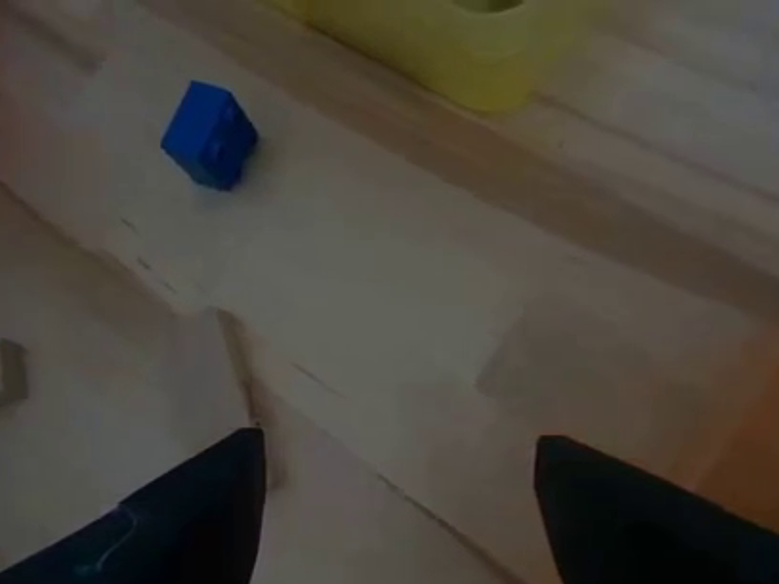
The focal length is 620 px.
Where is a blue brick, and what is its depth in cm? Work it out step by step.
Position in the image: (210, 140)
Edges: (173, 117), (248, 154)
Span in the image = sqrt((248 - 173)**2 + (154 - 117)**2) = 84 px
Actual span ~ 3.4 cm
Depth = focal length * actual span / span in the image = 620 * 3.4 / 84 = 25.1 cm
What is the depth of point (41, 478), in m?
0.266
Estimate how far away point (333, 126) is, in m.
0.273
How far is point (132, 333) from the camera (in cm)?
27.2
